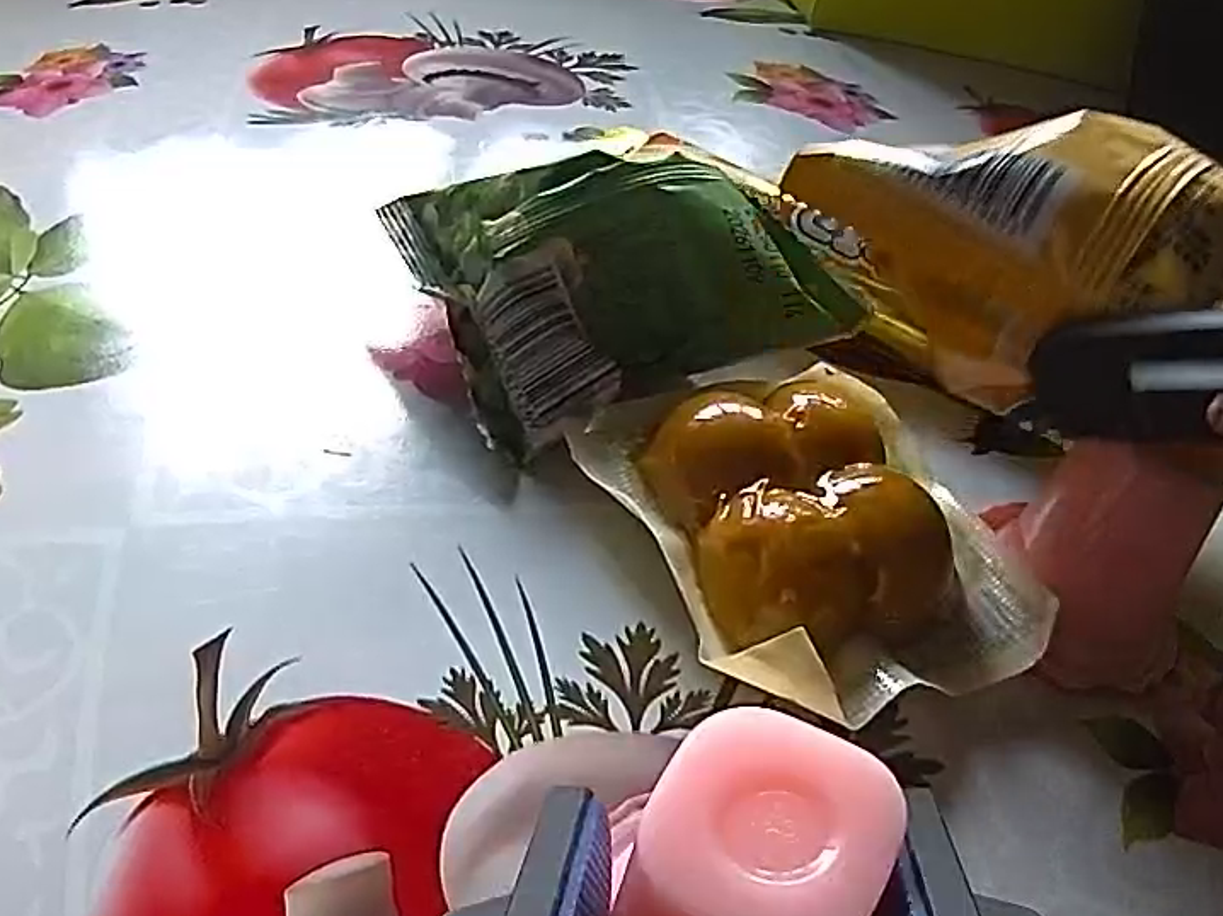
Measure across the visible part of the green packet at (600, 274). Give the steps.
Physical size ~ 6.3 cm
Edges: (454, 334), (763, 208)
Size in the image = sqrt((763 - 454)**2 + (334 - 208)**2) = 334 px
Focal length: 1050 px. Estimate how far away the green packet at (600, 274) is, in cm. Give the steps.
Distance from the camera = focal length * physical size / size in the image = 1050 * 6.3 / 334 = 19.8 cm
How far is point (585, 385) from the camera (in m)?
0.18
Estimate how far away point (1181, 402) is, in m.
0.14
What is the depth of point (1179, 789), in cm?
16.5
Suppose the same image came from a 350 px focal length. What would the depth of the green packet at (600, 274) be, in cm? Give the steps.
Distance from the camera = focal length * physical size / size in the image = 350 * 6.3 / 334 = 6.6 cm
